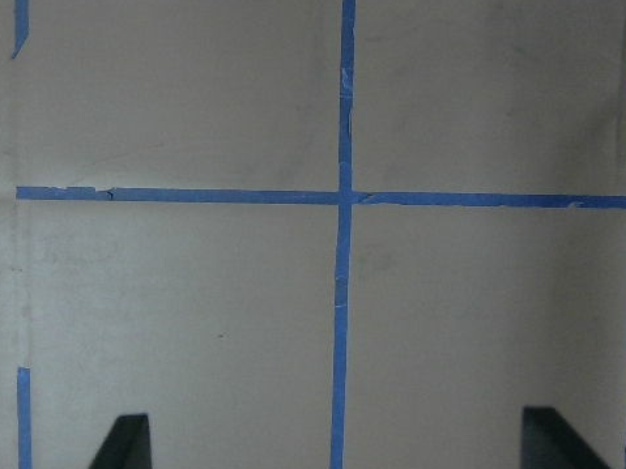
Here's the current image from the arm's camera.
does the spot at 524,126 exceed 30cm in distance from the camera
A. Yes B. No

A. Yes

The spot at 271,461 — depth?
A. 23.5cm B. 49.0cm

B. 49.0cm

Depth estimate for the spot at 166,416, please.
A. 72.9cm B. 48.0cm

B. 48.0cm

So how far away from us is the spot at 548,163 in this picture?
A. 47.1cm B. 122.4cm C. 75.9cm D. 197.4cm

A. 47.1cm

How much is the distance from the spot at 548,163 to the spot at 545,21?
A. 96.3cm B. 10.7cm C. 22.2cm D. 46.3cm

B. 10.7cm

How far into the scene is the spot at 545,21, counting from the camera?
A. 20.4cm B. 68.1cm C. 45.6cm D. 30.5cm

C. 45.6cm

